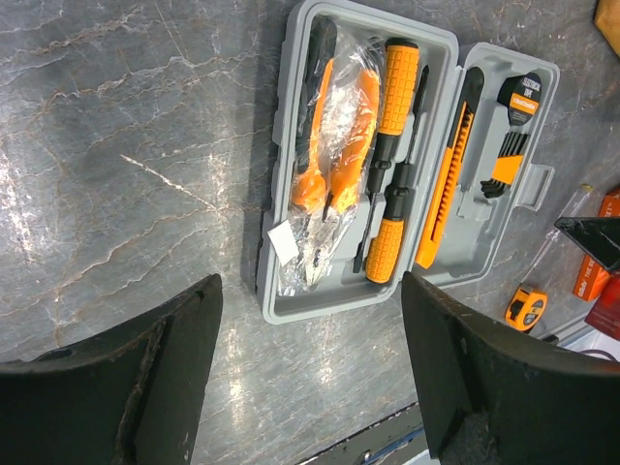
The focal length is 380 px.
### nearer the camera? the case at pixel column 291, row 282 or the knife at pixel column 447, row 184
Between the case at pixel column 291, row 282 and the knife at pixel column 447, row 184, the lens is nearest to the case.

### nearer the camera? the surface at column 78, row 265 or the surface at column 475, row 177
Between the surface at column 78, row 265 and the surface at column 475, row 177, the lens is nearest to the surface at column 78, row 265.

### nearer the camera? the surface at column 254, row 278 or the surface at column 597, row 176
Between the surface at column 254, row 278 and the surface at column 597, row 176, the lens is nearest to the surface at column 254, row 278.

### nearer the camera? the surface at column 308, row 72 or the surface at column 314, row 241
Between the surface at column 308, row 72 and the surface at column 314, row 241, the lens is nearest to the surface at column 308, row 72.

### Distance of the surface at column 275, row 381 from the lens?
The surface at column 275, row 381 has a depth from the camera of 32.2 centimetres.

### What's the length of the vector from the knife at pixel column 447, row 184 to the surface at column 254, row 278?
Measured point to point, the knife at pixel column 447, row 184 and the surface at column 254, row 278 are 16.7 centimetres apart.

